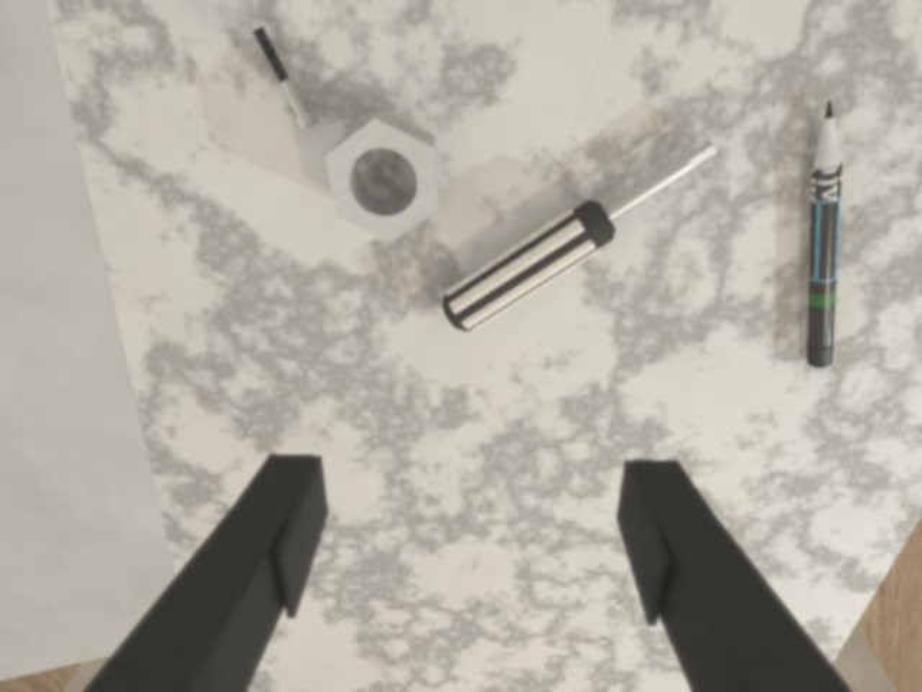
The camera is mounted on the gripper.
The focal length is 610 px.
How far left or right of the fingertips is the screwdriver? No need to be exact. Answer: 30 millimeters right
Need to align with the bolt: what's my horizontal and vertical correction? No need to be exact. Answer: 68 millimeters left; 76 millimeters up
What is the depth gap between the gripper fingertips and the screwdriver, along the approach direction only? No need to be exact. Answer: 120 millimeters
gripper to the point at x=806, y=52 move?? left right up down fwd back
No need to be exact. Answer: 117 millimeters right; 85 millimeters up; 136 millimeters forward
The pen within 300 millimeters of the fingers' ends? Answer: yes
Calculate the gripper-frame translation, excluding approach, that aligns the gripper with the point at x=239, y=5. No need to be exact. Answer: 82 millimeters left; 100 millimeters up
